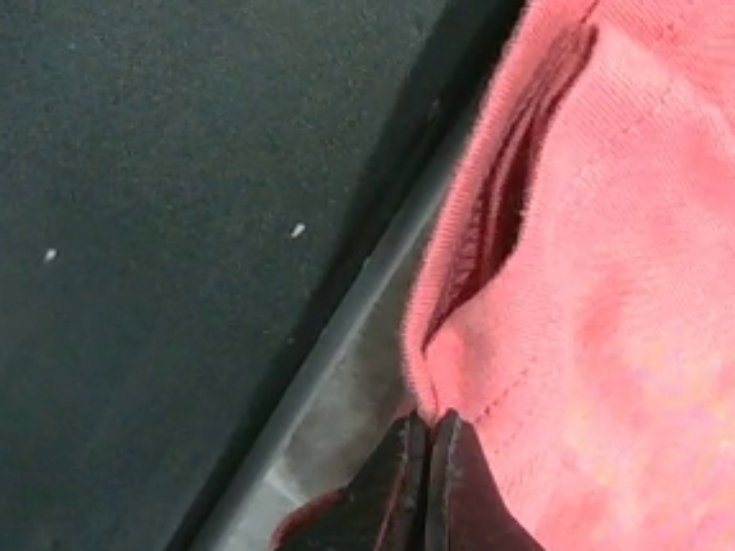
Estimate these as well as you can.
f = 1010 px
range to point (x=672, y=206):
16 cm
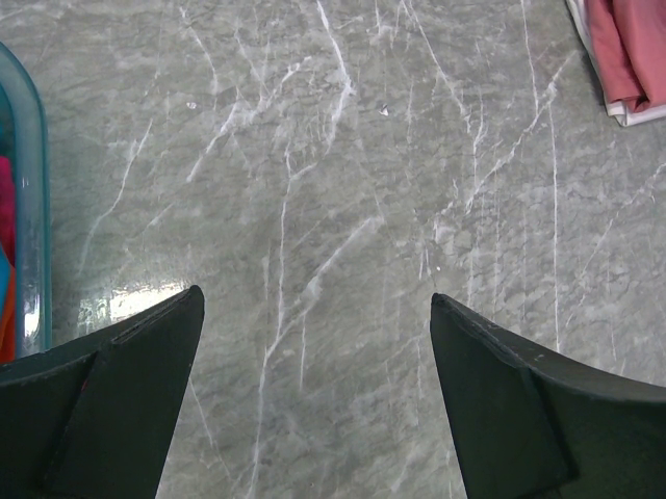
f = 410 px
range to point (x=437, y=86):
42 cm
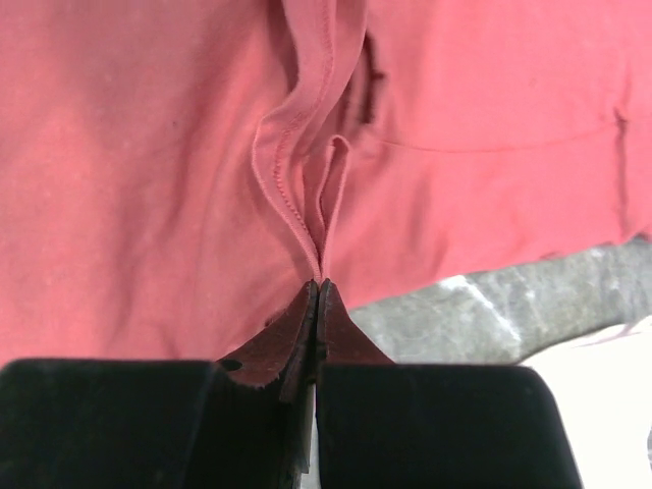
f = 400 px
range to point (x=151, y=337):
20 cm
